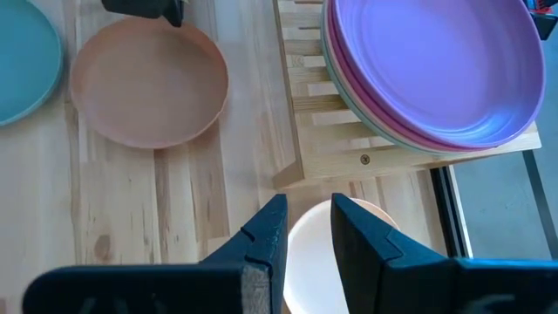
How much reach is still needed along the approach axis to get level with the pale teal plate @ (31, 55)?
288mm
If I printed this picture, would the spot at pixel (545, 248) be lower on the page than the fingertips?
yep
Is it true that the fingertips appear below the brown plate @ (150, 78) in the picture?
yep
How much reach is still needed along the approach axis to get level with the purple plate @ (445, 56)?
157mm
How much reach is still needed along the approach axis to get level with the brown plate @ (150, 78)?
308mm
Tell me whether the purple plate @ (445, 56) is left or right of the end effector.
right
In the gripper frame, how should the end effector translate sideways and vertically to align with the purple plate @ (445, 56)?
right: 126mm; up: 53mm
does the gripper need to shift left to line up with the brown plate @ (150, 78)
yep
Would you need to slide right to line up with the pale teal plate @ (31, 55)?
nope
